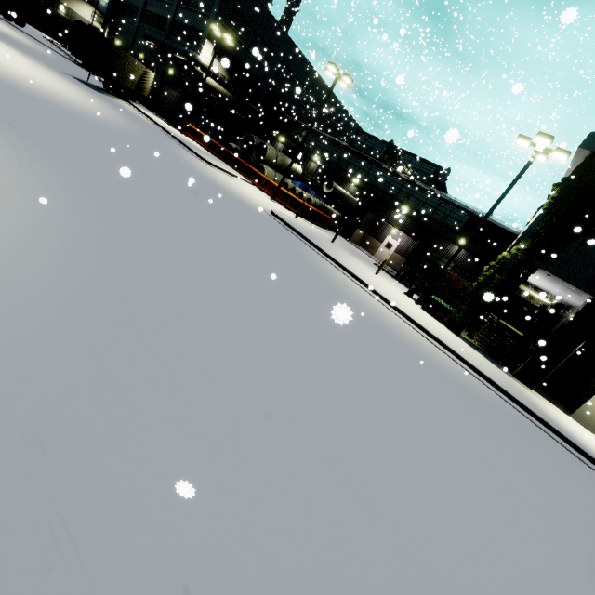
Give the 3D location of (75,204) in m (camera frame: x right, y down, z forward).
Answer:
(-4.48, -1.89, 6.01)

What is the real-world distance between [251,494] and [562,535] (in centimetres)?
626

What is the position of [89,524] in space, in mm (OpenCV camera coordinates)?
(-1471, 1609, 2105)

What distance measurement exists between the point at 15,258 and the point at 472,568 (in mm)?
6941

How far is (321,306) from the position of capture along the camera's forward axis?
351 inches

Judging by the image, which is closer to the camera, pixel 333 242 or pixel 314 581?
pixel 314 581

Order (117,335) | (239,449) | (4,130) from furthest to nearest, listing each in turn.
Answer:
(4,130) > (117,335) > (239,449)

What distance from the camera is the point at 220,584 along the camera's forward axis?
2213mm

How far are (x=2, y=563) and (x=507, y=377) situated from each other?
16.7 metres

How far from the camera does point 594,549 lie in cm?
555

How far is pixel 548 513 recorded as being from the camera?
577cm

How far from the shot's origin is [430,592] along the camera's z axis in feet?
10.0

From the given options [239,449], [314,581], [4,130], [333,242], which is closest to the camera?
[314,581]

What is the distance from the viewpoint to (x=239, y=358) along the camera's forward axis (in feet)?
15.2

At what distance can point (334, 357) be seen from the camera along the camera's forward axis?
6.46m

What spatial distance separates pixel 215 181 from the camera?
1780 cm

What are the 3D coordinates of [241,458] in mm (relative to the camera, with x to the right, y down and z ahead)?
(-602, 1727, 3186)

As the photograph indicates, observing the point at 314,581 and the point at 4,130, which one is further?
the point at 4,130

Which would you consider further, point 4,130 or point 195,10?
point 195,10

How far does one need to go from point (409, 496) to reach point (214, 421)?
2893mm

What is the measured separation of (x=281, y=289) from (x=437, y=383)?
5.32 meters

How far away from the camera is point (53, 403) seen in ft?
8.70

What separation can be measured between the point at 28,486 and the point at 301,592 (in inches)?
88.6
